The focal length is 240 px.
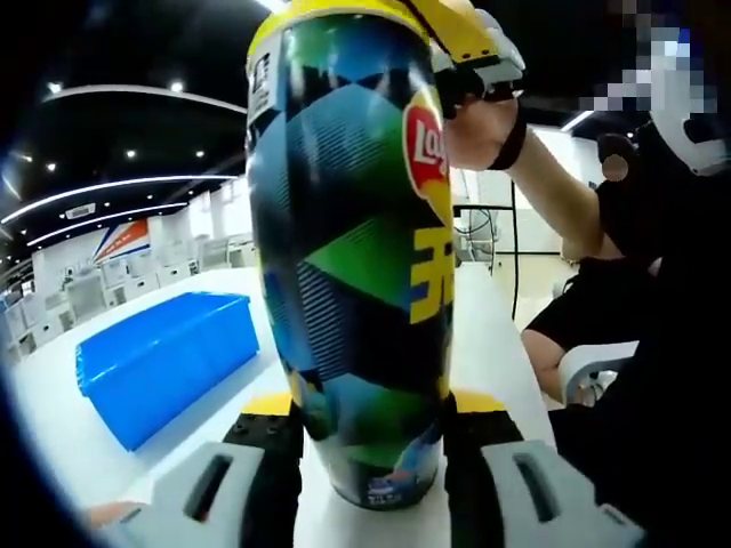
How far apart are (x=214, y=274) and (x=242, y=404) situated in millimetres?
922

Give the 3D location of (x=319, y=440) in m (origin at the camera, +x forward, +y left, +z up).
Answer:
(0.071, 0.020, -0.058)

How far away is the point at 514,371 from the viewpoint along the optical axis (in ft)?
0.61

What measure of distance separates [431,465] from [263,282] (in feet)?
0.34

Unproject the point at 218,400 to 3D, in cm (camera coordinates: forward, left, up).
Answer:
(17.7, 15.2, -11.9)

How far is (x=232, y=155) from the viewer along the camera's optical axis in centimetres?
386.3

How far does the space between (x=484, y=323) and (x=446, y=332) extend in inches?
10.31

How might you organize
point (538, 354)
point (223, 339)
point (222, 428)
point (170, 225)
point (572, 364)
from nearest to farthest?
point (222, 428), point (223, 339), point (572, 364), point (538, 354), point (170, 225)

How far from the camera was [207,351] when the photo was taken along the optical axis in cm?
19.2

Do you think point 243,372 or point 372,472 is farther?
point 243,372

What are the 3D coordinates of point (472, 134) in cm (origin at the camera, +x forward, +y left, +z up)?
(16.1, -8.1, 12.0)

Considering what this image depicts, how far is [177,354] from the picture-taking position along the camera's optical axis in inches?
6.11

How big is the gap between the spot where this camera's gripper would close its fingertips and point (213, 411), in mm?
168

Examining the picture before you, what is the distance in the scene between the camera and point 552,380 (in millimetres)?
557

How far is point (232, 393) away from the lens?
0.19m

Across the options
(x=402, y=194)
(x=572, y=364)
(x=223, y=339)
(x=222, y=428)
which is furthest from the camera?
(x=572, y=364)

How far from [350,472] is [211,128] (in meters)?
4.38

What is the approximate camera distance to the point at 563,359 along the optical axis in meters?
0.31

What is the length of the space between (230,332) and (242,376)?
0.163 ft

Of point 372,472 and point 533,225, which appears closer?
point 372,472

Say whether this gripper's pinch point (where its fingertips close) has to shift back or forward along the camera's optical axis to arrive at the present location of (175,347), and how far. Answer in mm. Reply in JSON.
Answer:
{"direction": "forward", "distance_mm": 30}

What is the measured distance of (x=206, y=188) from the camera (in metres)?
4.71

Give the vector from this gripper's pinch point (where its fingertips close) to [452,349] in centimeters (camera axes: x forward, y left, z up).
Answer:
(12.1, -8.8, -2.7)

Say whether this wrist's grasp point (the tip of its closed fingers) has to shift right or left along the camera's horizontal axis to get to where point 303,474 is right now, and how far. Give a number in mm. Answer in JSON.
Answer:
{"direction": "left", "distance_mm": 43}

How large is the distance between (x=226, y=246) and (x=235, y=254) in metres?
0.15

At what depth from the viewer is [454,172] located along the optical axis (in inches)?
35.29

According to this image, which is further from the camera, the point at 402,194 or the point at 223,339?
the point at 223,339
